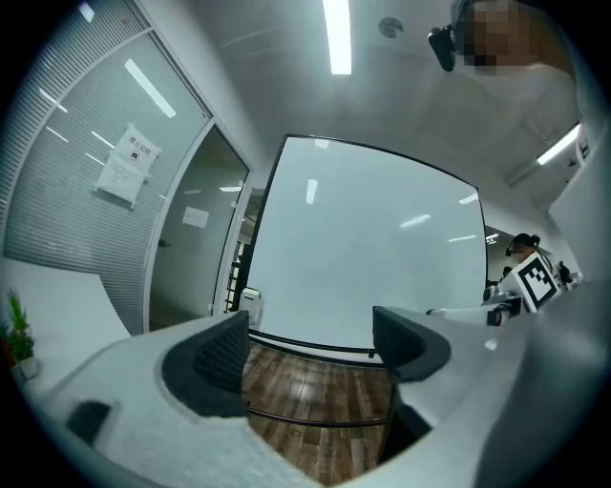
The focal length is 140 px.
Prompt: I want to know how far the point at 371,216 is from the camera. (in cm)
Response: Somewhere near 52.7 centimeters.

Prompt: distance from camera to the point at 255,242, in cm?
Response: The depth is 52.5 centimeters.

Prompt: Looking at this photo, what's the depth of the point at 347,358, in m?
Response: It's 1.444 meters away.

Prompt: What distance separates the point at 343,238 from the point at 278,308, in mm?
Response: Around 344 millimeters, point to point.

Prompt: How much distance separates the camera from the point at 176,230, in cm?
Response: I'd say 105.6 centimeters.

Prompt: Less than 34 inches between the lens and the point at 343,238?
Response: yep

